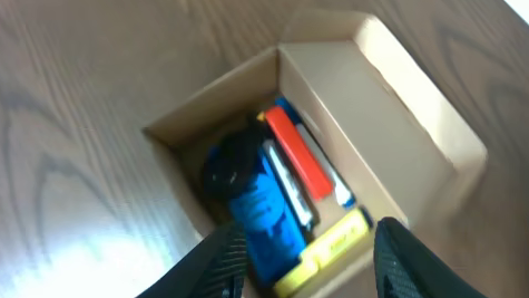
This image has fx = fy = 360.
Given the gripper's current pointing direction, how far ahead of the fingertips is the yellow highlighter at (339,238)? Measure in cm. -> 19.7 centimetres more.
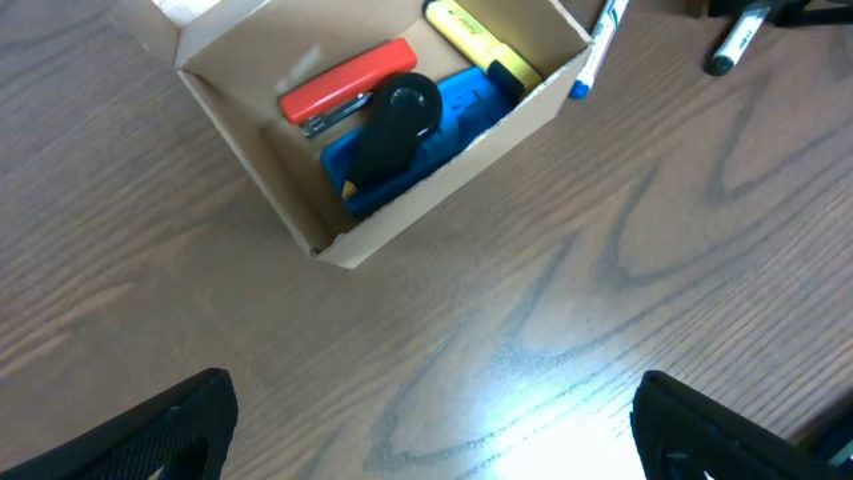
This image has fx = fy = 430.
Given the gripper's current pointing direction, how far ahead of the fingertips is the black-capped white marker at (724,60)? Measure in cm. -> 27.0 centimetres more.
